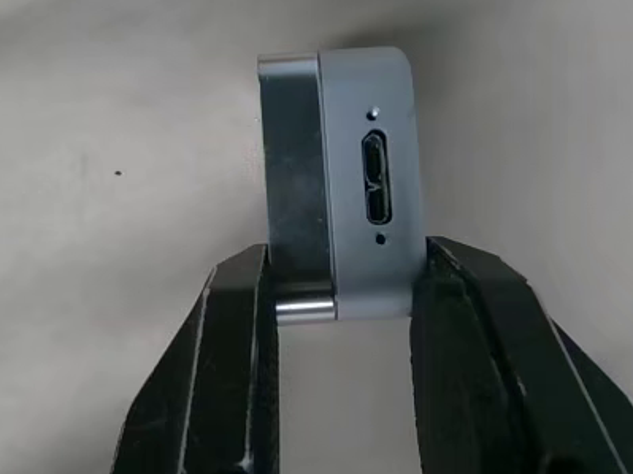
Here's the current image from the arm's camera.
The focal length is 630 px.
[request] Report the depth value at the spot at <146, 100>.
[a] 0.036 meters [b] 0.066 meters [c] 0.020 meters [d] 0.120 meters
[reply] d
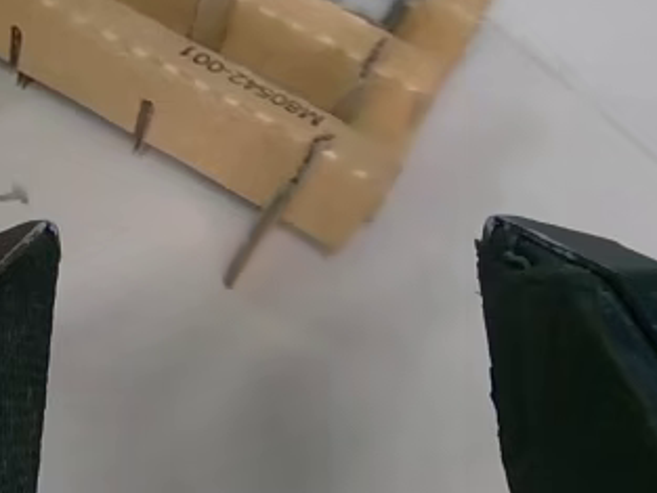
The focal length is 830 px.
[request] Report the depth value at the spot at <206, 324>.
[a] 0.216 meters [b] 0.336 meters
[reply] a
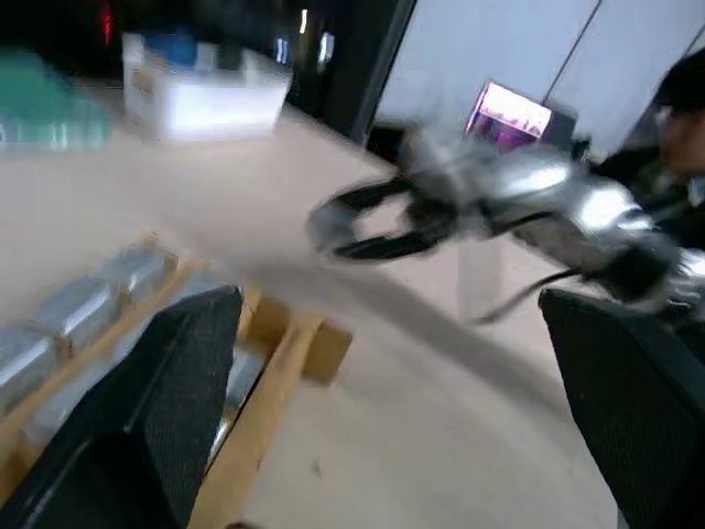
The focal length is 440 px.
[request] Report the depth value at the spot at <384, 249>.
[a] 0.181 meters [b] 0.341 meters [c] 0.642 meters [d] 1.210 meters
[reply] b
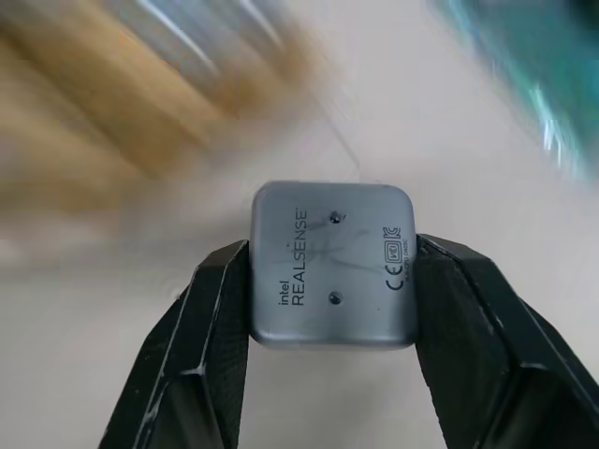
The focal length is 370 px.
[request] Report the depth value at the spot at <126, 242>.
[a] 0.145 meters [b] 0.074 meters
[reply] a
